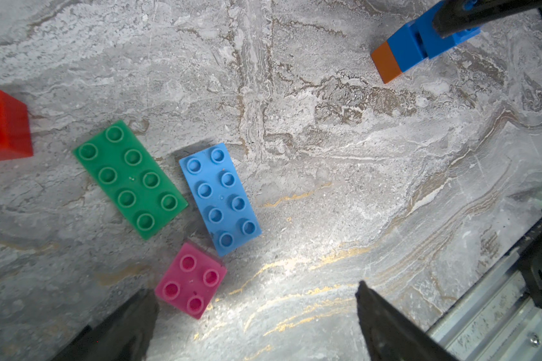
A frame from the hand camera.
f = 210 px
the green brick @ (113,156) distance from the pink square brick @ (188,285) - 3.3 in
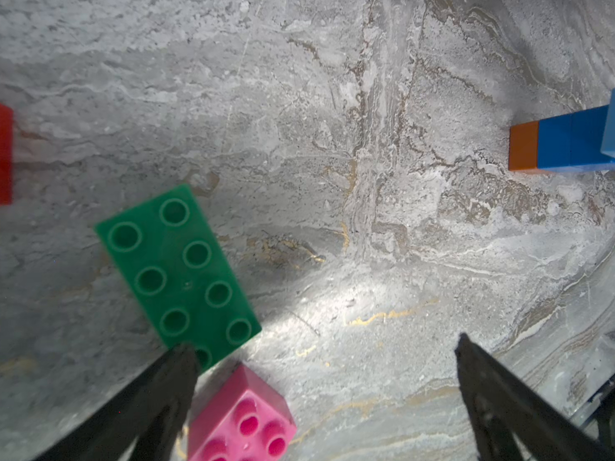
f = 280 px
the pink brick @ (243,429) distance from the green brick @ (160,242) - 3.1 in
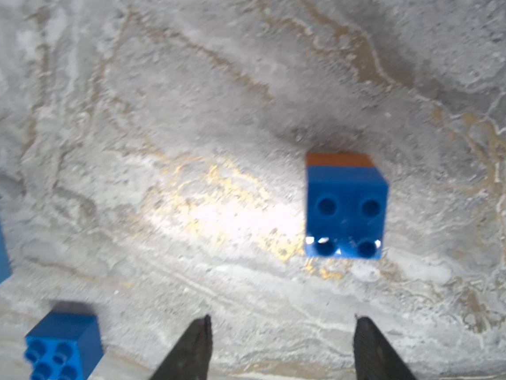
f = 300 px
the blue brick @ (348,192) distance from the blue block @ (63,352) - 7.4 in
